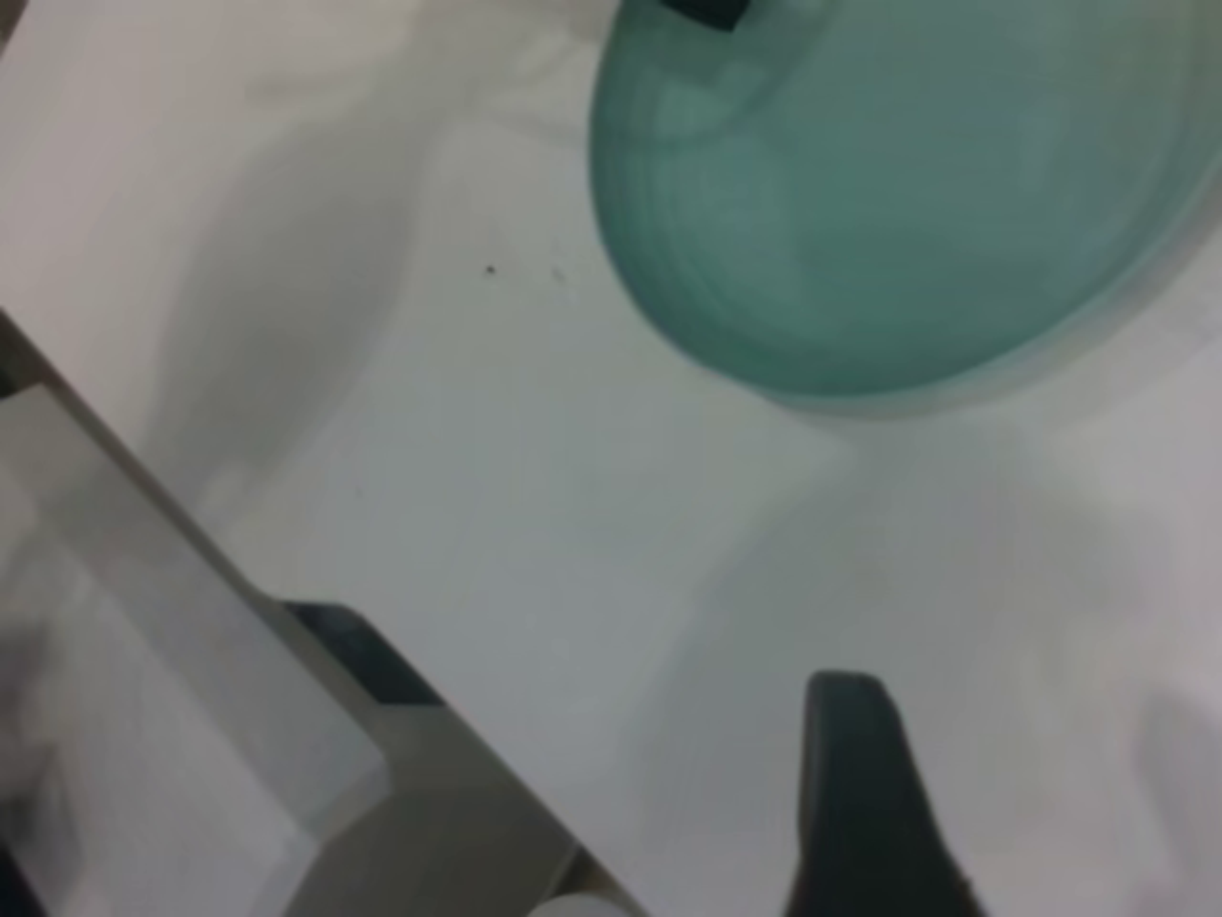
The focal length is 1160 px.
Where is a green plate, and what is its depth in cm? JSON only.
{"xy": [860, 195], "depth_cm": 35.2}
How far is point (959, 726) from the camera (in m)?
0.31
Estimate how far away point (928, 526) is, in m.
0.33
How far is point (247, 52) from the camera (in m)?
0.54
